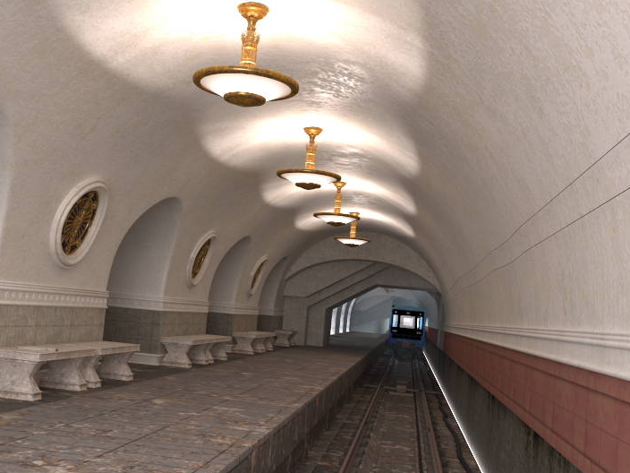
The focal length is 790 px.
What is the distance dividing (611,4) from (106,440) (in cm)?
491

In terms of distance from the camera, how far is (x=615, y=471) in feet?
14.8

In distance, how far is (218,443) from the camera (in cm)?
673

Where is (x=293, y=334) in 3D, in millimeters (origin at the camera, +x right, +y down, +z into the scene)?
(-768, 3400, 27499)

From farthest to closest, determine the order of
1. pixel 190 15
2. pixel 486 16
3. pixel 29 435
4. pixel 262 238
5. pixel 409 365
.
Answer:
pixel 409 365
pixel 262 238
pixel 190 15
pixel 29 435
pixel 486 16

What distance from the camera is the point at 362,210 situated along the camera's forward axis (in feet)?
69.4

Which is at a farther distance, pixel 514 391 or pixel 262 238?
pixel 262 238

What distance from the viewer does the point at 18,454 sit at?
5513mm

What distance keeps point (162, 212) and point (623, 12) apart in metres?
10.9

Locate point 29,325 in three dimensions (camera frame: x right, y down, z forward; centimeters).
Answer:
(-336, 105, 918)

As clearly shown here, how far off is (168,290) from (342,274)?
13372 mm

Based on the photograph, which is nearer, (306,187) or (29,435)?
(29,435)

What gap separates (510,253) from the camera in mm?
8942

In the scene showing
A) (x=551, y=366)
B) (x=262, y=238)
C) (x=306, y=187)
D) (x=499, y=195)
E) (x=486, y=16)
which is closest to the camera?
(x=486, y=16)

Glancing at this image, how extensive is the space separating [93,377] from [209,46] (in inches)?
173

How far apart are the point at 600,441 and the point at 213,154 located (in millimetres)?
8582

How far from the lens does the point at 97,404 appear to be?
8403 millimetres

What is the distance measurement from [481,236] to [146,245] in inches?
242

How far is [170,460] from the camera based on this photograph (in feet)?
19.1

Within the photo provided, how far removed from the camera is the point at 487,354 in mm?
12061

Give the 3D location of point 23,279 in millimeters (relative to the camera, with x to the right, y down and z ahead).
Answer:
(-3353, 500, 8983)

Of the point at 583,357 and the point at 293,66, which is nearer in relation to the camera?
the point at 583,357

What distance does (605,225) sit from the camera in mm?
4824
